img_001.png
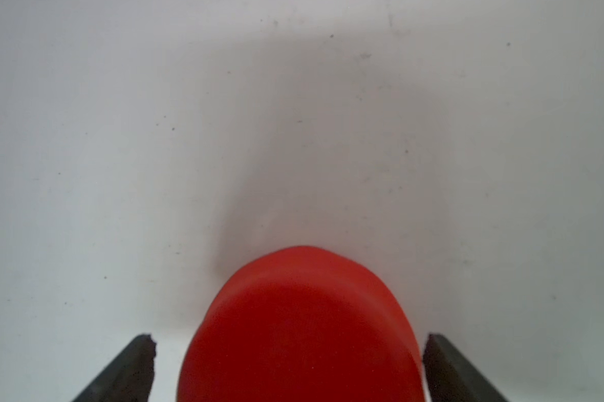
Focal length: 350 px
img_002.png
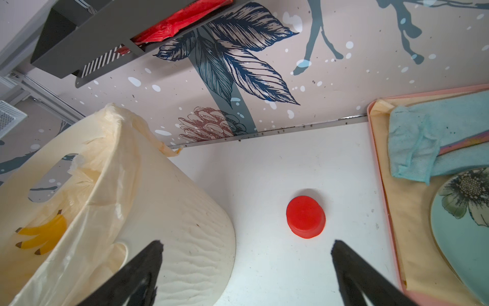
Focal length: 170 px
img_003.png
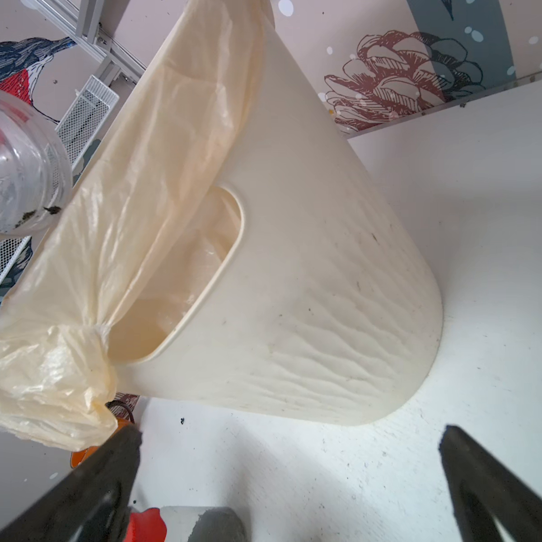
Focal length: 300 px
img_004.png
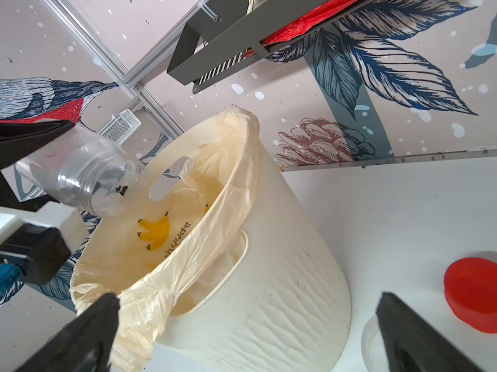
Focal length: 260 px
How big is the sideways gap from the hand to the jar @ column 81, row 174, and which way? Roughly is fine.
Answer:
0.15 m left
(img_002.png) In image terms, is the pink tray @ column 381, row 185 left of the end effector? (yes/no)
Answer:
no
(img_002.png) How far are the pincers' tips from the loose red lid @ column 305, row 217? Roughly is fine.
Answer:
0.26 m
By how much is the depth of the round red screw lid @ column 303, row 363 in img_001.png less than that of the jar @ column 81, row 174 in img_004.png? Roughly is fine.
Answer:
0.15 m
